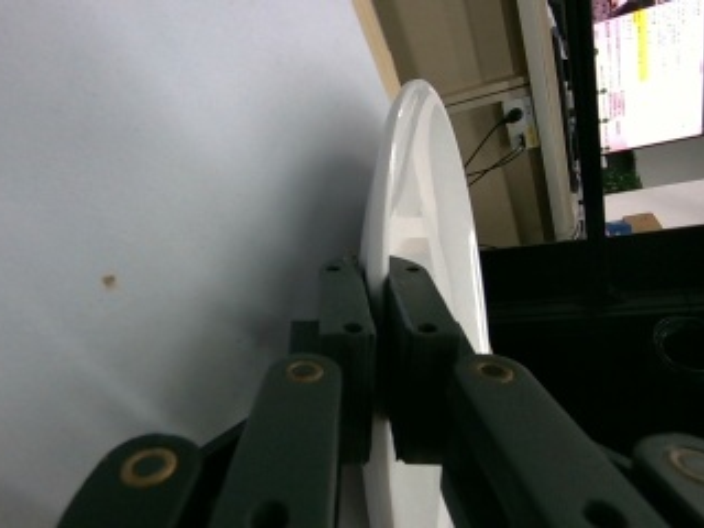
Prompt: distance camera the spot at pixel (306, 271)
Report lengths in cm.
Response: I'd say 13.1 centimetres.

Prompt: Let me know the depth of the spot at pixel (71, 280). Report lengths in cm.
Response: Its depth is about 7.3 centimetres.

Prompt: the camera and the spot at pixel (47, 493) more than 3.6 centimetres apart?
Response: Yes.

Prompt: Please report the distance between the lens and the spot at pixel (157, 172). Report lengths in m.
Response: 0.092 metres from the camera.

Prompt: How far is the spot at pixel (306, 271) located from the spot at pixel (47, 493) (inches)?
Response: That's roughly 3.1 inches.

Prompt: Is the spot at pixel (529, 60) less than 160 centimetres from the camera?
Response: Yes.

